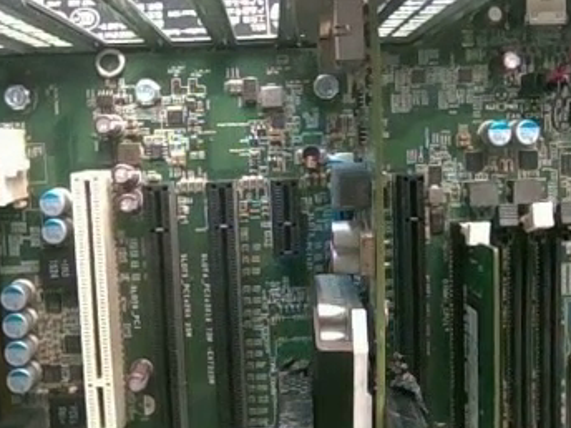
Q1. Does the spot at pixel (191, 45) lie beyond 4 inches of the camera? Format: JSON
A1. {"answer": true}

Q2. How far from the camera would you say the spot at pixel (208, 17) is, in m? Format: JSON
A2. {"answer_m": 0.169}

